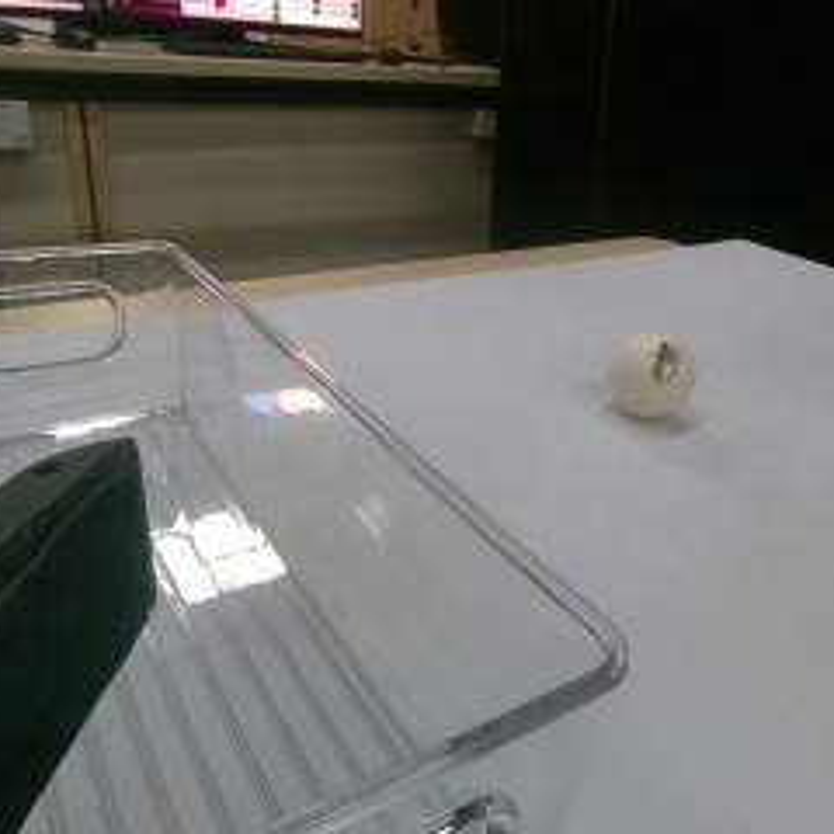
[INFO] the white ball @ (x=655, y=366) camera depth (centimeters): 33
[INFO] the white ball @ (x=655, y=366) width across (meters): 0.04
